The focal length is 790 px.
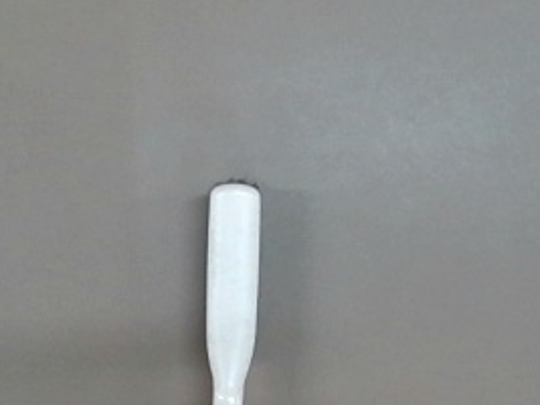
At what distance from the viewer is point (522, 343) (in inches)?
25.24

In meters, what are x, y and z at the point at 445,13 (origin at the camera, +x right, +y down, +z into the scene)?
(0.141, -0.150, 0.641)

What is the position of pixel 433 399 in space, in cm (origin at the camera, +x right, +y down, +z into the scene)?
(13.8, 16.6, 64.2)

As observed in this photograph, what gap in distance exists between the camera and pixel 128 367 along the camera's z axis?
0.64 meters

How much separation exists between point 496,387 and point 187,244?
0.28m

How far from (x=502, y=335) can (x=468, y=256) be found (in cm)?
7.3

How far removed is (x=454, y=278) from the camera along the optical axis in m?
0.64

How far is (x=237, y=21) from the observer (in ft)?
2.10

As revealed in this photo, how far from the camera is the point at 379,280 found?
0.64 m

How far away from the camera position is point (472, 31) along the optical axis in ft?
2.10

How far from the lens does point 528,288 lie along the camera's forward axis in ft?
2.10

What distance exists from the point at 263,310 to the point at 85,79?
9.22 inches

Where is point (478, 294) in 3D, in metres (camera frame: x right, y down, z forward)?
(0.173, 0.077, 0.643)

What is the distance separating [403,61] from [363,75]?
0.03m

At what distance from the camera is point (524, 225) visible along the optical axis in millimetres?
642

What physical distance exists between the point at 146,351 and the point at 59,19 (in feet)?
0.90

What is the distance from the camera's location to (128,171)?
64.3cm

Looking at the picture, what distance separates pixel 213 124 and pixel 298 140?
70mm
